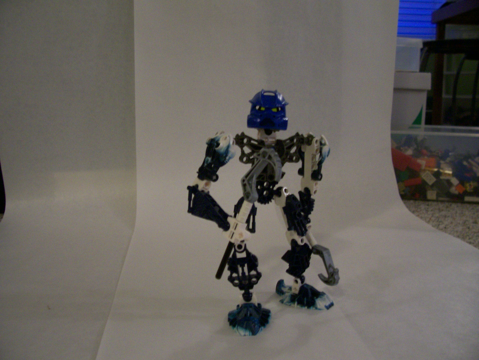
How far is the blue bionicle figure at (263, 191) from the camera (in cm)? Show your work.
Opposite edges: (261, 89), (261, 330)
Real span ~ 21.0 cm
Apparent span = 330 - 89 = 241 px
Focal length ~ 470 px
Depth = focal length * real span / apparent span = 470 * 21.0 / 241 = 41.0 cm
